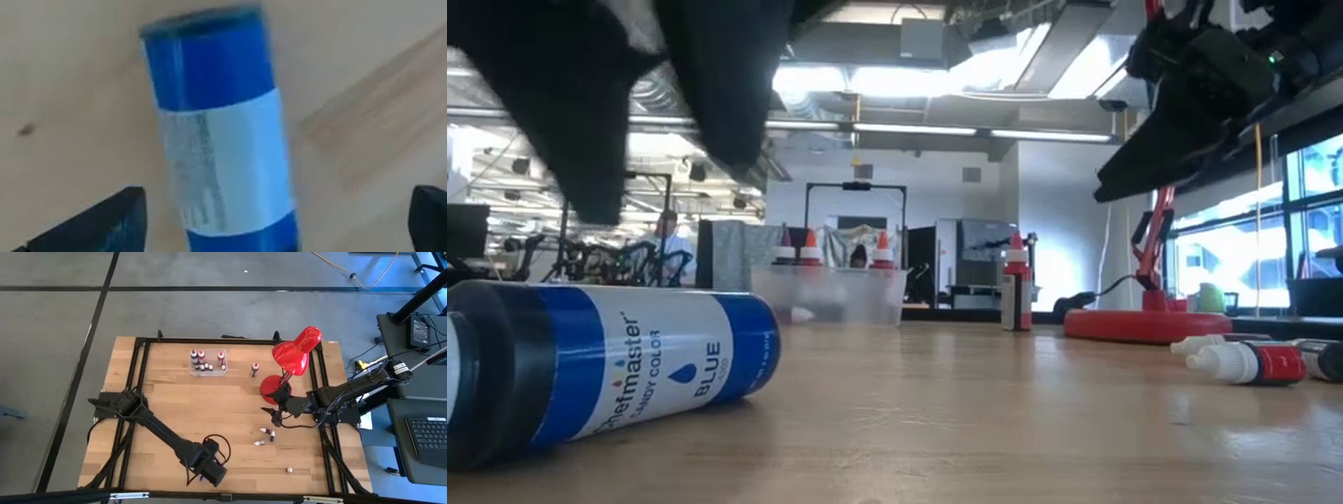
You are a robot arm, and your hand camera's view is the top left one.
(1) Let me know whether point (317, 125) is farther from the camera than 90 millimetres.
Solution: yep
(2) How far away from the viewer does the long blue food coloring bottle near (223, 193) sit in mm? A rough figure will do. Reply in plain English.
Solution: Looks like 133 millimetres.
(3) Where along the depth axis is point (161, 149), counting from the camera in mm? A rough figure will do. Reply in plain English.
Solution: 161 millimetres or so.
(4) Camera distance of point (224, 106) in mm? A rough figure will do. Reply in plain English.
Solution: About 125 millimetres.
